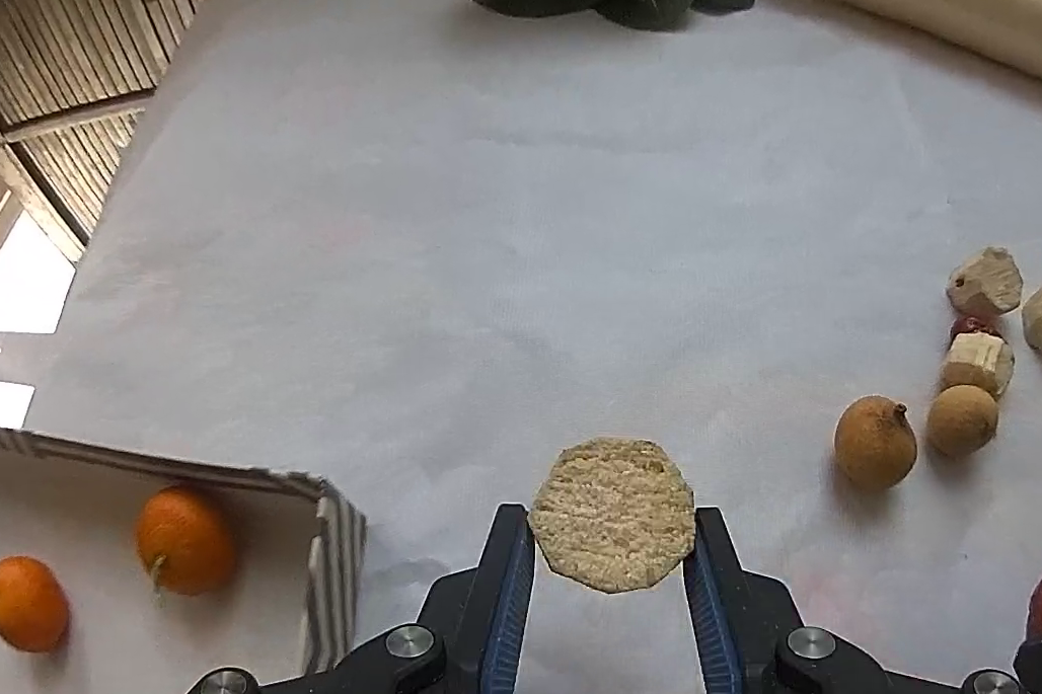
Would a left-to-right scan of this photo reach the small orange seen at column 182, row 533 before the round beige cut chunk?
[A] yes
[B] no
[A] yes
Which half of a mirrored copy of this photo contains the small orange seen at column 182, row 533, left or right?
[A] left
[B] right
[B] right
